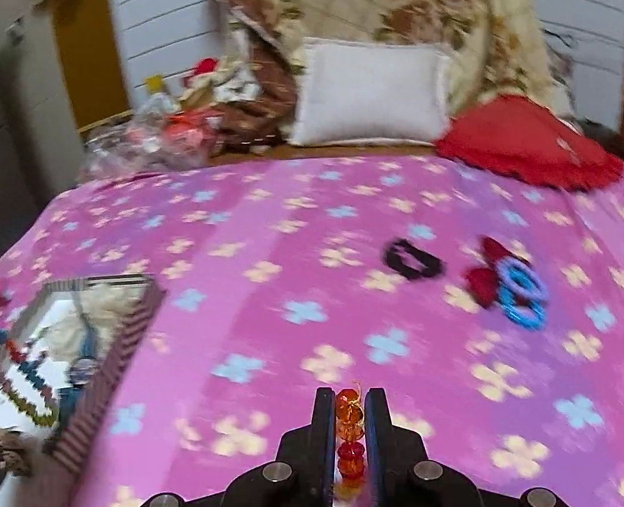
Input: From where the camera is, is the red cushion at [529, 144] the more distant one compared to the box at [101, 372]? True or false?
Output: True
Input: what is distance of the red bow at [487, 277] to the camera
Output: 13.9 in
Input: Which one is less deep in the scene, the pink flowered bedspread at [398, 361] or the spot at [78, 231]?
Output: The pink flowered bedspread at [398, 361]
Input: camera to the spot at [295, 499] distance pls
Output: 2.7 in
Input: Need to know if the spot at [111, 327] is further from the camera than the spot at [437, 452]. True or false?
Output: True
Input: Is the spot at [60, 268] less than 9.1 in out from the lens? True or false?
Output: False
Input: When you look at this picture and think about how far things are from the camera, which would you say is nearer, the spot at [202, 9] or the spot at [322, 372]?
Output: The spot at [322, 372]
